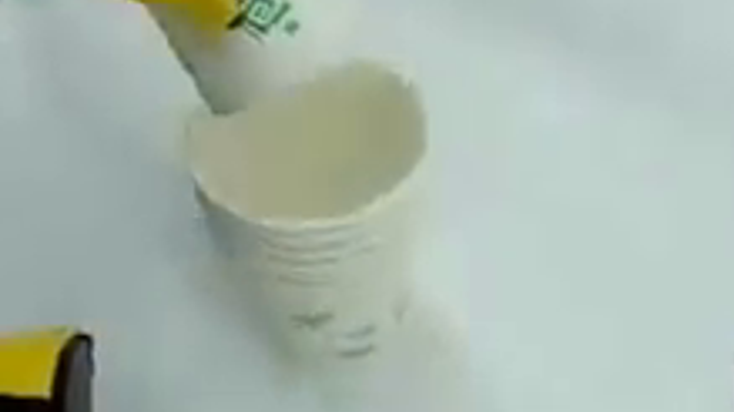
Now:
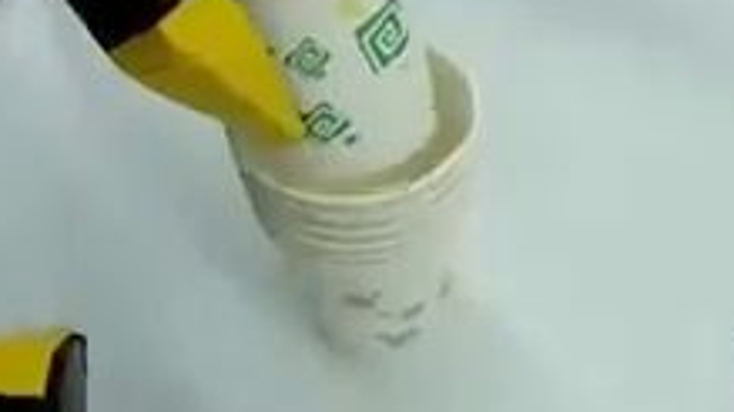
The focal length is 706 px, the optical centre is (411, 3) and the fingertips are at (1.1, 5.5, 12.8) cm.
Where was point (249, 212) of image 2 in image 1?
[209, 234]
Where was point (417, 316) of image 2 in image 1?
[372, 335]
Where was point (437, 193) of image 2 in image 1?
[391, 215]
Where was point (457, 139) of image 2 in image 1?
[410, 162]
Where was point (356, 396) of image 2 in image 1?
out of view
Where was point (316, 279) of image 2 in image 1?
[273, 299]
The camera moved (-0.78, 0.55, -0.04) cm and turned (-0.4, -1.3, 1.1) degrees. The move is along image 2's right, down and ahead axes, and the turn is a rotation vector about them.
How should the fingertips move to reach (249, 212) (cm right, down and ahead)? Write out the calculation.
In image 1: (209, 234)
Lens distortion: too large to triangulate
Depth ≈ 31.0 cm
Right of the camera ≈ -7.5 cm
Down from the camera ≈ 9.7 cm
Offset = (right, down, depth) - fingertips = (-7.5, 9.7, 31.0) - (1.1, 5.5, 12.8) = (-8.6, 4.2, 18.2) cm
Would closing now pinch that exact spot? no
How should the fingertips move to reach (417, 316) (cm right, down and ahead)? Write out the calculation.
In image 1: (372, 335)
Lens distortion: too large to triangulate
Depth ≈ 24.0 cm
Right of the camera ≈ 0.2 cm
Down from the camera ≈ 11.5 cm
Offset = (right, down, depth) - fingertips = (0.2, 11.5, 24.0) - (1.1, 5.5, 12.8) = (-0.9, 6.0, 11.2) cm
Would closing now pinch that exact spot? no
